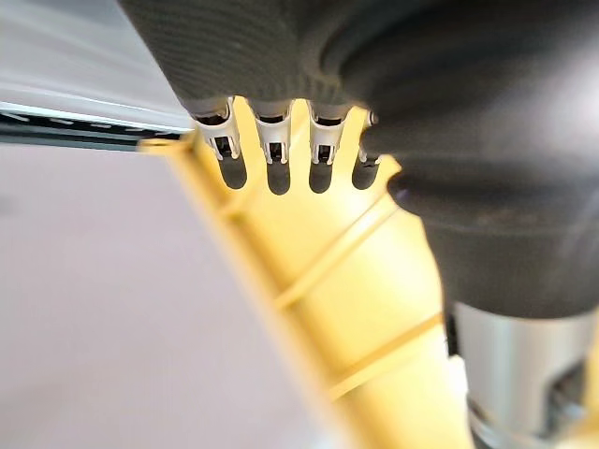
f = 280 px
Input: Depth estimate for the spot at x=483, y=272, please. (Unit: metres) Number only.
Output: 0.063
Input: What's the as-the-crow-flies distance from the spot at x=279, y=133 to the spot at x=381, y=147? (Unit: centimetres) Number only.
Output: 8.6
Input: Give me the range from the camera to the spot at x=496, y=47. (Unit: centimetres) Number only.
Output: 4.2
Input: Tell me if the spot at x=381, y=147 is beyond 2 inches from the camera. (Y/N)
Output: Y.
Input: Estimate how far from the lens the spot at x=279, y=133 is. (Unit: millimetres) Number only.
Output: 141
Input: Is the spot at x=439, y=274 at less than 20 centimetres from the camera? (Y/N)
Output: Y.
